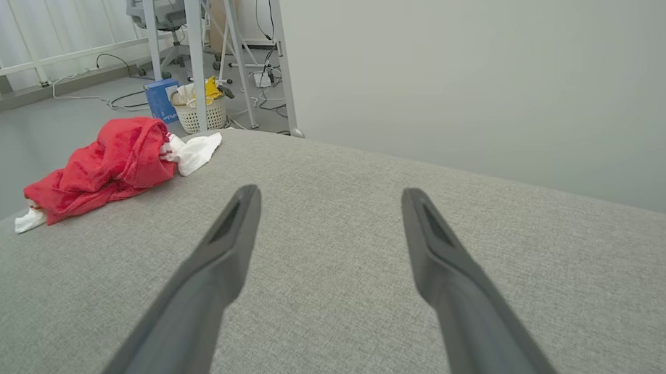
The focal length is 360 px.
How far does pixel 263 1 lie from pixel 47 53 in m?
1.705

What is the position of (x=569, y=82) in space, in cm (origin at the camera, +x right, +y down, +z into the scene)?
(33.2, -14.6, 50.1)

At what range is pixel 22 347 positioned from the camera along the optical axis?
0.863 feet

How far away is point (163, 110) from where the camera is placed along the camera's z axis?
5.680 ft

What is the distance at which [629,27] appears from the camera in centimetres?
43.1

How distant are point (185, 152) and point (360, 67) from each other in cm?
38.7

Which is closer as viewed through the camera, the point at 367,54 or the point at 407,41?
the point at 407,41

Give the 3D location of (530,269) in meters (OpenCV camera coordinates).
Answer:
(0.146, 0.061, 0.273)

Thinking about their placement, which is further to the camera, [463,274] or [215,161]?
[215,161]

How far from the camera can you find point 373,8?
614 millimetres

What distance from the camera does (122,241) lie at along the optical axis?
350 mm

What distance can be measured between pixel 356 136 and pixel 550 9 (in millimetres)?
415

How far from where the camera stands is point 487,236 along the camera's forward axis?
0.308 metres

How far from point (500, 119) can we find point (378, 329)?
18.34 inches

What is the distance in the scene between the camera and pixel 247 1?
2998 millimetres

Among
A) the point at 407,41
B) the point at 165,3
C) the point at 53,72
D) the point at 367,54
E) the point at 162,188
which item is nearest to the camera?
the point at 162,188

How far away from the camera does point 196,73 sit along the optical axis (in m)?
1.225

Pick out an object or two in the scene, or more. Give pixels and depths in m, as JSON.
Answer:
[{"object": "garment", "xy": [105, 167], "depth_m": 0.392}]
